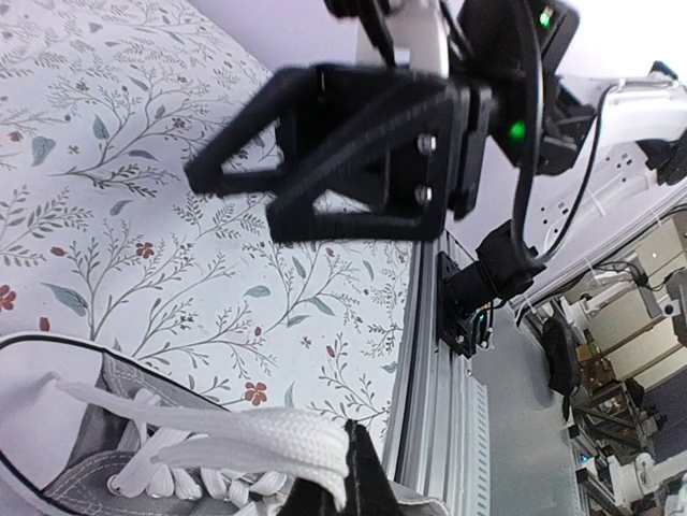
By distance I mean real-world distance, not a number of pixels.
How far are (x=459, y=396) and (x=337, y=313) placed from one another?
0.628 ft

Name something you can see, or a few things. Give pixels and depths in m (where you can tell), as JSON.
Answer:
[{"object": "white lace", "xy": [246, 443]}, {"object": "shoe", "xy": [103, 473], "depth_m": 0.102}, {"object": "aluminium rail", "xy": [429, 355], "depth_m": 0.403}]

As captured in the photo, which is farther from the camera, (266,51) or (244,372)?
(266,51)

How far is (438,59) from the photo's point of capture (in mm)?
143

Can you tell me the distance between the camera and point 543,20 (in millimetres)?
148

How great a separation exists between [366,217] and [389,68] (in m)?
0.07

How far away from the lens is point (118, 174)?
0.791ft

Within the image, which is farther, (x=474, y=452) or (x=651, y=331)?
(x=651, y=331)

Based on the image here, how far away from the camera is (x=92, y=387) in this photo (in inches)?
4.78

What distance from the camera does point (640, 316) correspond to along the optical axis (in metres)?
3.30

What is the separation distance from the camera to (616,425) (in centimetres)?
259.3

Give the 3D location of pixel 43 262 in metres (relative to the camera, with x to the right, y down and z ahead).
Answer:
(-0.174, 0.006, 0.166)

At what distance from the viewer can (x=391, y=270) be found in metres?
0.45

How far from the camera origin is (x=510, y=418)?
0.46m

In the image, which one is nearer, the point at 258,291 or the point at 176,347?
the point at 176,347

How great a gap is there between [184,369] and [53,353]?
3.56 inches

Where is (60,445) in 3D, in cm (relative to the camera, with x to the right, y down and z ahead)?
(-10.7, 7.3, 9.8)

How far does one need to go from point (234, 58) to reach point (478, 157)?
0.49m
